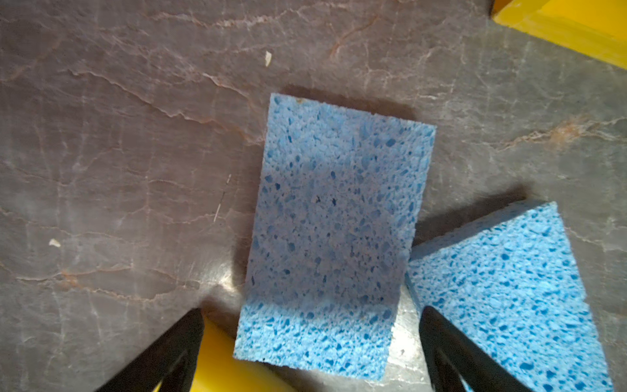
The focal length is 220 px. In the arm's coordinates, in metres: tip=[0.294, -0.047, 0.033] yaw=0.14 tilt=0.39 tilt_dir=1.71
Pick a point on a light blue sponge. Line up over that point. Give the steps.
Light blue sponge: pixel (347, 159)
Where the gripper would land: (309, 302)
Offset right in the picture ≈ 0.017 m
Offset up in the picture ≈ 0.065 m
Picture right, in the arm's axes = (cos(yaw), sin(yaw)) = (cos(0.14), sin(0.14)) = (0.990, 0.140)
Picture up, in the arm's axes = (-sin(yaw), cos(yaw)) = (-0.140, 0.990)
Move = offset right × picture right + offset up × picture up = 0.017 × (0.990, 0.140) + 0.065 × (-0.140, 0.990) = (0.008, 0.067) m
Target = tip + move = (0.294, -0.047) + (0.008, 0.067) = (0.302, 0.020) m
Distance to move = √(0.008² + 0.067²) = 0.067 m
Lined up to begin with (within 0.02 m)? 0.067 ≥ 0.02, so no
